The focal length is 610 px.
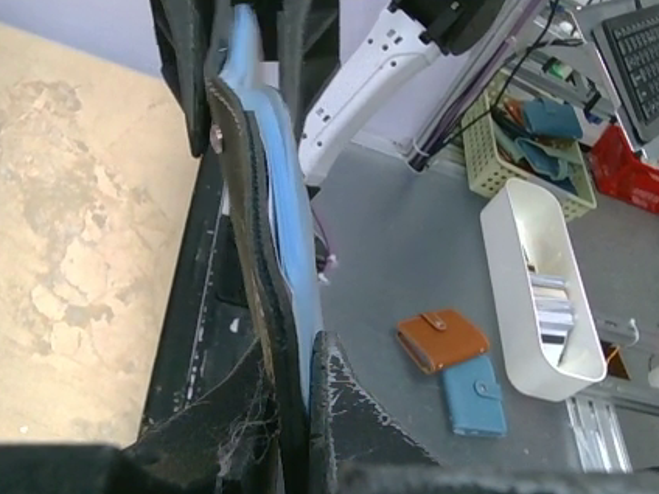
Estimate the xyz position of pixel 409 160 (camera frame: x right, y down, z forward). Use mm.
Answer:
(131, -141, 992)

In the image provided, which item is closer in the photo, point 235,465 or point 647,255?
point 235,465

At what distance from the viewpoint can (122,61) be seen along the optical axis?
893 millimetres

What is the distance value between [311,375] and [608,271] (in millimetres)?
2680

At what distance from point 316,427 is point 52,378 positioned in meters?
0.55

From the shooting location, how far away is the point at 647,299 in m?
2.52

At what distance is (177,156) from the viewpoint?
2.629 ft

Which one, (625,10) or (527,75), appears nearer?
(625,10)

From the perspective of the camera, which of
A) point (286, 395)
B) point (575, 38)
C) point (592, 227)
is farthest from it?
point (592, 227)

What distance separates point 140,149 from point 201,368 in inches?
12.26

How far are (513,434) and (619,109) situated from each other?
15.97 inches

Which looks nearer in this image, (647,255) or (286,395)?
(286,395)

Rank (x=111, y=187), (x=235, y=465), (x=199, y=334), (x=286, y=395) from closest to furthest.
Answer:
1. (x=235, y=465)
2. (x=286, y=395)
3. (x=199, y=334)
4. (x=111, y=187)

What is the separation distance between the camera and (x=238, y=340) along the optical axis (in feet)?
2.20

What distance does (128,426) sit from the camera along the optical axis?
57.1 centimetres

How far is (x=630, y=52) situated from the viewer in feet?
2.27

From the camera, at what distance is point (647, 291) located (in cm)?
255.5

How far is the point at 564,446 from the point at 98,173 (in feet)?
2.22

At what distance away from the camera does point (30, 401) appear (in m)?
0.55

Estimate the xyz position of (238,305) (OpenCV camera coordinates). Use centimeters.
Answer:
(-10.5, 6.7, 69.8)

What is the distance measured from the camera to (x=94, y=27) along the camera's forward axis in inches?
33.51

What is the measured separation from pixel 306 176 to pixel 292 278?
0.54 metres

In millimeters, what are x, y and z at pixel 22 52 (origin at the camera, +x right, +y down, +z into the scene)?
(-405, -257, 793)
